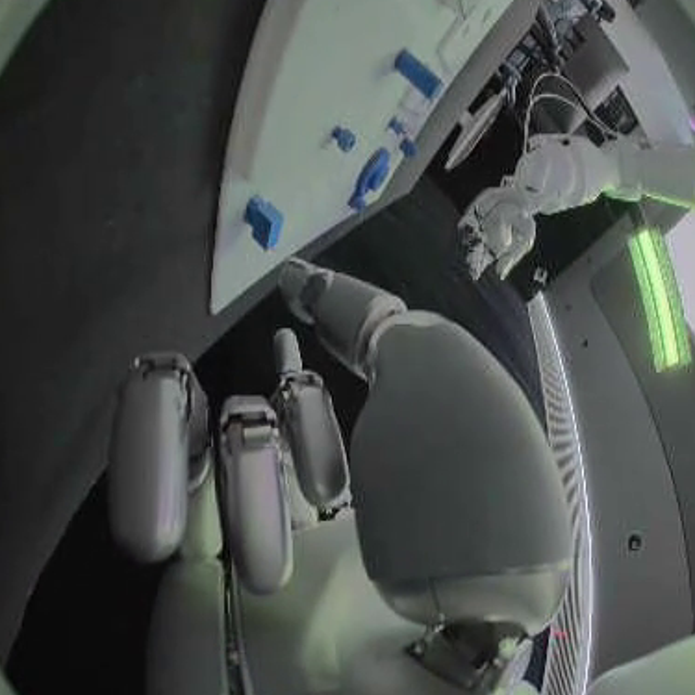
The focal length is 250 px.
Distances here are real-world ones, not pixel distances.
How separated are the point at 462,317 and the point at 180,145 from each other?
1.404 metres

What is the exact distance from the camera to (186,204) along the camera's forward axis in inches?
4.61

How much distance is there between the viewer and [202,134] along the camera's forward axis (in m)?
0.096

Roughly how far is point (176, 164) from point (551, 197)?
48.4cm

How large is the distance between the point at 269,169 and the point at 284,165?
0.051 feet

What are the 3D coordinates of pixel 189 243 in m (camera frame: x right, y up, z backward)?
(-0.101, 0.055, -0.140)

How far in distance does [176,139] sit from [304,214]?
0.163m

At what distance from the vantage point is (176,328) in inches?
7.17

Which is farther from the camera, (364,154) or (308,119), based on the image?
(364,154)

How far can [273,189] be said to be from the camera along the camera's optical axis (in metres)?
0.164

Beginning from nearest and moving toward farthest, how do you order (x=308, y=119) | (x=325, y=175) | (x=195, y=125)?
(x=195, y=125)
(x=308, y=119)
(x=325, y=175)

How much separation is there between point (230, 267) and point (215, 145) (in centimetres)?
9.3

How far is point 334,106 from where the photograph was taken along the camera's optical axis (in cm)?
14.4

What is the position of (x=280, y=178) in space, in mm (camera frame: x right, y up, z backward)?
(-47, 96, -161)

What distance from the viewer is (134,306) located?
123 millimetres

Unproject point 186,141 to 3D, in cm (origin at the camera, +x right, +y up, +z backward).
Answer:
(-7.6, 7.9, -9.1)

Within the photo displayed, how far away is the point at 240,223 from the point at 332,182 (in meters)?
0.118

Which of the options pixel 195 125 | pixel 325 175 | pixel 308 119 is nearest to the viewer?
pixel 195 125

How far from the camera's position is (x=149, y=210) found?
0.316 feet

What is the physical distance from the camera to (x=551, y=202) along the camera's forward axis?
1.044 ft

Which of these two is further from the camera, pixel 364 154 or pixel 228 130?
pixel 364 154

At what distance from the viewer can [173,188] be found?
102 mm
